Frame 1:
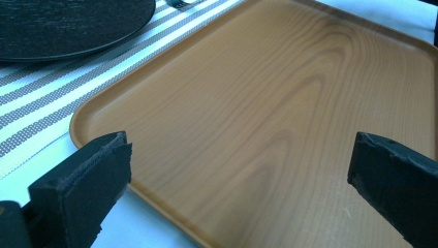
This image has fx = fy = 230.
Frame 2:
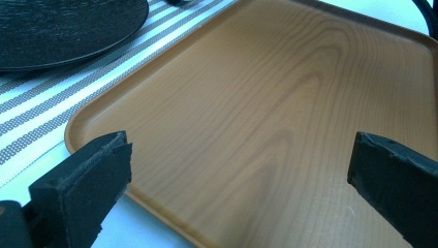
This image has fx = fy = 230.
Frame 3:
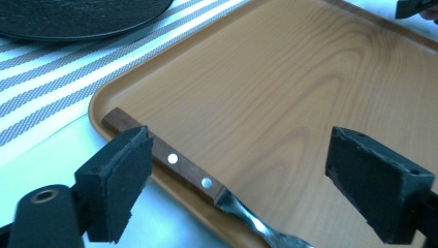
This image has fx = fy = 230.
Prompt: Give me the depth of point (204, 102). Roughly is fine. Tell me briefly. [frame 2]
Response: I'd estimate 20 cm.

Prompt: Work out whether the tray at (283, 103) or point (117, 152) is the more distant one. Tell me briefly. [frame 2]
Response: The tray at (283, 103) is the more distant one.

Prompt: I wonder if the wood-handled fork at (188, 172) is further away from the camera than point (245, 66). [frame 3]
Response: no

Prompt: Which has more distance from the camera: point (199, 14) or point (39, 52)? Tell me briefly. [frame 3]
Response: Point (199, 14) is further away.

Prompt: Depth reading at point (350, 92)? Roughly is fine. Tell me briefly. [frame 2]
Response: Somewhere near 23 cm.

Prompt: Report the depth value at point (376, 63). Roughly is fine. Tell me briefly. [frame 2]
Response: Close to 27 cm.

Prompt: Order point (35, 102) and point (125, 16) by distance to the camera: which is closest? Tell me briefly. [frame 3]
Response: Pretty sure it's point (35, 102).

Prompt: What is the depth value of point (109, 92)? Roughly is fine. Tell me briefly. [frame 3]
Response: 18 cm.

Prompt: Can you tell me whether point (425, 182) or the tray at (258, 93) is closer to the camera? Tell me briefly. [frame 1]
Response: Point (425, 182) is the nearer one.

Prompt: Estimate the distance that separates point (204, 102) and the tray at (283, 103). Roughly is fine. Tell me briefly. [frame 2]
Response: I'd say 7 cm.

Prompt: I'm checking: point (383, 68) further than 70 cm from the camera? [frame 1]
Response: no

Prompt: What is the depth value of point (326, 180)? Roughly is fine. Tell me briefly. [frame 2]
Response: Around 16 cm.

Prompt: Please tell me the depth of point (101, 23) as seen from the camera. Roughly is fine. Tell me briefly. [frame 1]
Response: That's 25 cm.

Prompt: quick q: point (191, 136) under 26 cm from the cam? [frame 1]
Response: yes

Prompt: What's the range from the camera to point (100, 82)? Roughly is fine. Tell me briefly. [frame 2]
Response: Close to 21 cm.

